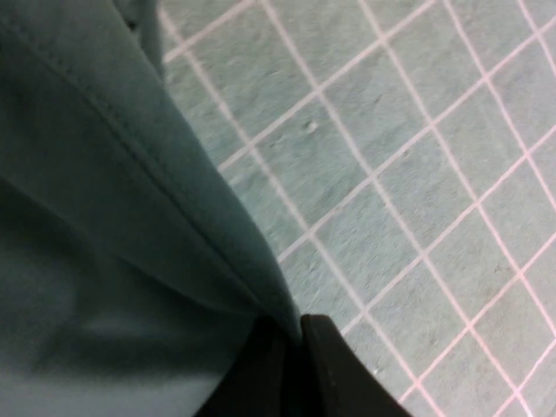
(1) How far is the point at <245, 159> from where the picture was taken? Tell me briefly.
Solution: 8.8 in, roughly.
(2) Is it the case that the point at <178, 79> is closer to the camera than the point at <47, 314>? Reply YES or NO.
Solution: NO
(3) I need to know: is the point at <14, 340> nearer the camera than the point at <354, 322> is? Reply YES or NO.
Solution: YES
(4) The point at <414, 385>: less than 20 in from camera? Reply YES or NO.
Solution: YES
